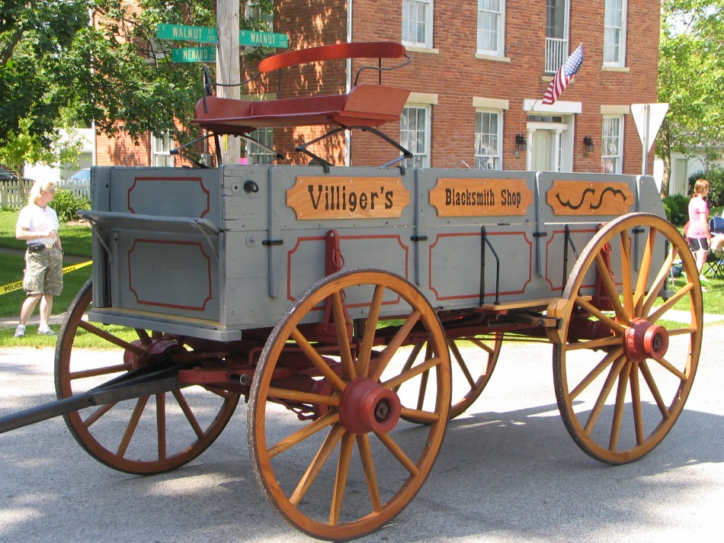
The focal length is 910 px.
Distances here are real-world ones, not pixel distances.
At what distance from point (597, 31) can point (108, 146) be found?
40.9 ft

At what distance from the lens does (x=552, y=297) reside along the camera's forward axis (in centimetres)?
563

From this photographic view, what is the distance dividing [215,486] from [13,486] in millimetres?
1147

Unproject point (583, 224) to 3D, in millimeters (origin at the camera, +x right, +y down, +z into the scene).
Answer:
(1393, -295, 5711)

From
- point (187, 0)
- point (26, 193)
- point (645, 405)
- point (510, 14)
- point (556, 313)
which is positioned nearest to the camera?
point (556, 313)

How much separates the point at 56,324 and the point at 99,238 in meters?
6.07

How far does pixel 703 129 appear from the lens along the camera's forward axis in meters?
32.2

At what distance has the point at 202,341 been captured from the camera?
16.2 feet

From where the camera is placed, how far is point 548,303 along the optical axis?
5395 mm

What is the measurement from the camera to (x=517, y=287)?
538 centimetres

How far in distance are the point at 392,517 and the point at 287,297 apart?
46.3 inches

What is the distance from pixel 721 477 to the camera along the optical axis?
5.48 m

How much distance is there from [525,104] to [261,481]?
57.4 feet

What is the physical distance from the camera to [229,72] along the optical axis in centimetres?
991

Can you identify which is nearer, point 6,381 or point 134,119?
point 6,381

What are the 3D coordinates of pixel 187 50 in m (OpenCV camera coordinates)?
(-1.86, -2.35, 9.67)

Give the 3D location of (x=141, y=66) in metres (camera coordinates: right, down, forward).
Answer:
(-3.70, -3.43, 15.22)

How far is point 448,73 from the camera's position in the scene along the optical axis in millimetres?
18766

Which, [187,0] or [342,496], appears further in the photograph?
[187,0]

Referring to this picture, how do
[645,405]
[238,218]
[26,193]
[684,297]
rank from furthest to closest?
[26,193]
[684,297]
[645,405]
[238,218]

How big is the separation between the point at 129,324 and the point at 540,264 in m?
2.45

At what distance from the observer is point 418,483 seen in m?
4.51

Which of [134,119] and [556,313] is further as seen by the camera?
[134,119]
